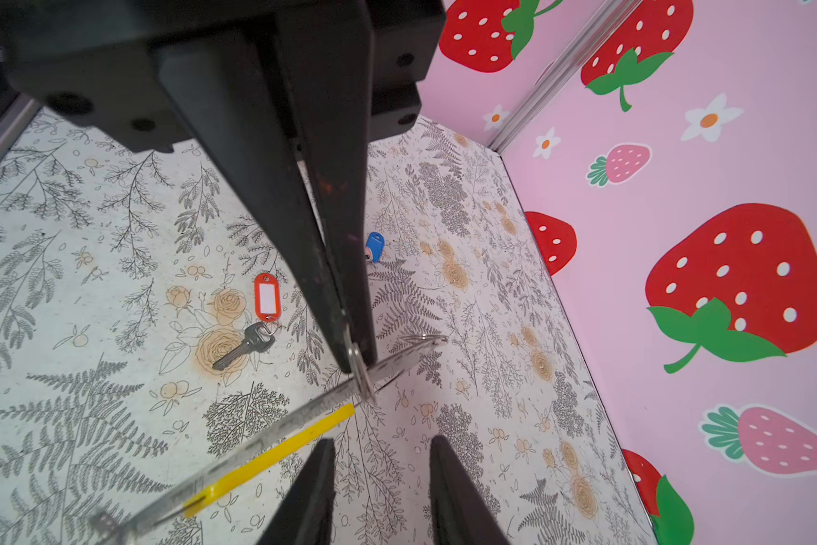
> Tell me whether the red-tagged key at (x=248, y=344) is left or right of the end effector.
left
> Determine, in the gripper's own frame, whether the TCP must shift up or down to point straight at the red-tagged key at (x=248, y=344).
down
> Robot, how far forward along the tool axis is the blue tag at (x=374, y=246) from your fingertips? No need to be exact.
roughly 31 cm
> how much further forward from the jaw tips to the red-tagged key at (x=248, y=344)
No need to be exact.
roughly 16 cm
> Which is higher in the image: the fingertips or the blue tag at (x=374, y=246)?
the blue tag at (x=374, y=246)
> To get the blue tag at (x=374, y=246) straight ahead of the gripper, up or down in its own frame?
down
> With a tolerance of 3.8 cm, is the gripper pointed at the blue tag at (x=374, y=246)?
no
